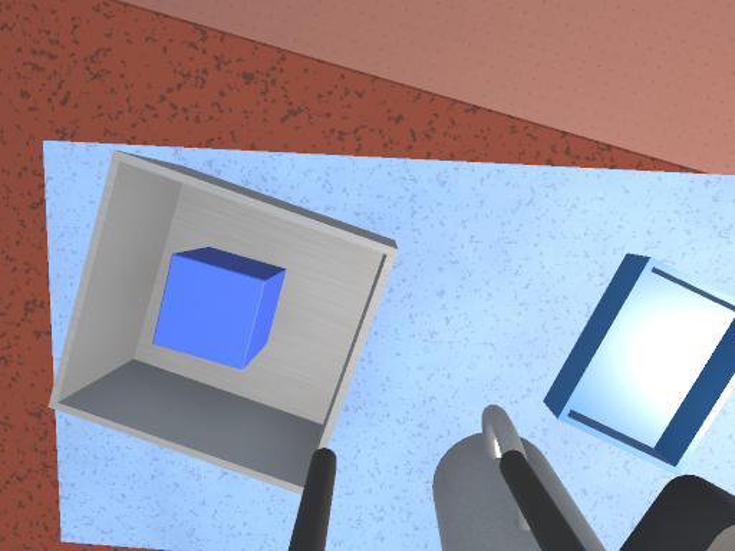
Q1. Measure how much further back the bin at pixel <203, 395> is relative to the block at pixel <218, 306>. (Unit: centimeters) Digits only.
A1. 4

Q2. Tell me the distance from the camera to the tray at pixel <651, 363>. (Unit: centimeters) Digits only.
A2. 25

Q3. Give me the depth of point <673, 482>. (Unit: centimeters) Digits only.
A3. 26

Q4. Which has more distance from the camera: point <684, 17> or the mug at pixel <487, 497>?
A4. point <684, 17>

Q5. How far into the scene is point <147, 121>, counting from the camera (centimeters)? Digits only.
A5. 25

